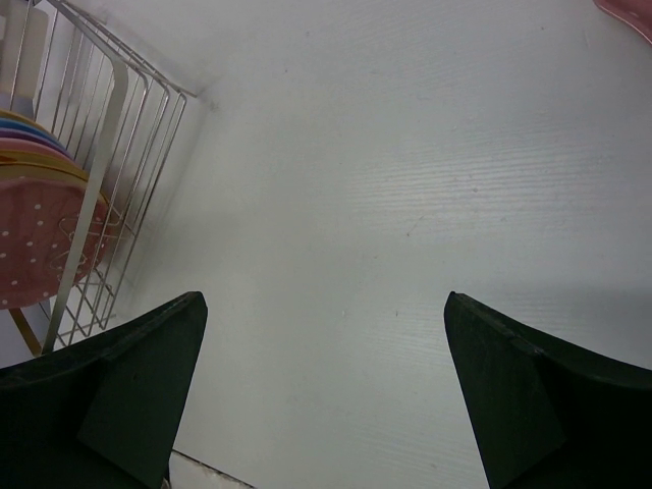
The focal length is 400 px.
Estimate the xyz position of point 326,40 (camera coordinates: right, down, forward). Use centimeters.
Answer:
(0.4, -18.4, 36.2)

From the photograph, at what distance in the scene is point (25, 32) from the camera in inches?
21.15

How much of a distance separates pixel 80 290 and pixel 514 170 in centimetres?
64.8

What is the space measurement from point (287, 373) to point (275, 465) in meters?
0.11

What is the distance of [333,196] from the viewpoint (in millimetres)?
369

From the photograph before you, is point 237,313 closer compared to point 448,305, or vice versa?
point 448,305

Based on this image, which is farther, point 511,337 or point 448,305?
point 448,305

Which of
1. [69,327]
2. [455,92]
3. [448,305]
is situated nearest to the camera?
[448,305]

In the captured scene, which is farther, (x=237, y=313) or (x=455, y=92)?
(x=237, y=313)

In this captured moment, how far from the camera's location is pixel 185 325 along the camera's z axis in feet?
0.42

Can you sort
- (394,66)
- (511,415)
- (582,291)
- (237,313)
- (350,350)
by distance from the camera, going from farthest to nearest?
(237,313) > (350,350) > (394,66) > (582,291) > (511,415)

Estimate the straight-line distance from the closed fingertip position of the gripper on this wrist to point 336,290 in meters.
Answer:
0.23

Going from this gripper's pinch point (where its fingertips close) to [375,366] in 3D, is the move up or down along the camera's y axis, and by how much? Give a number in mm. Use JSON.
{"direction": "down", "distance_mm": 89}

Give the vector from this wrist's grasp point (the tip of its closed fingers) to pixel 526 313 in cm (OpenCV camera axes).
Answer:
(14.5, 2.9, 13.5)

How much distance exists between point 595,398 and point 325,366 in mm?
339

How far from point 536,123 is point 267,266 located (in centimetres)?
27.4

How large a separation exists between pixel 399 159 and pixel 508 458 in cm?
26.4

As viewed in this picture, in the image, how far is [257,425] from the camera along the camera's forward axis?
1.464ft

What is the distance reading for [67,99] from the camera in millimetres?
623

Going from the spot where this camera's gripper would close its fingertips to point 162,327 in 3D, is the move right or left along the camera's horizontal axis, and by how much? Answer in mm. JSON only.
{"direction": "left", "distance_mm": 45}

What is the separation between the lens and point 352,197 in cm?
35.8

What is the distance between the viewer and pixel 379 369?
35.4 centimetres

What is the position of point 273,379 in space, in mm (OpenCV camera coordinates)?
(-52, 146, 428)

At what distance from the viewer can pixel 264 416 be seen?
0.44m

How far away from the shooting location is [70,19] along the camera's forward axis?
41.4 cm

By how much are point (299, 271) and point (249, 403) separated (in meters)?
0.17

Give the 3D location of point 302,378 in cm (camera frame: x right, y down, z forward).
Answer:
(-2.1, 13.7, 40.5)
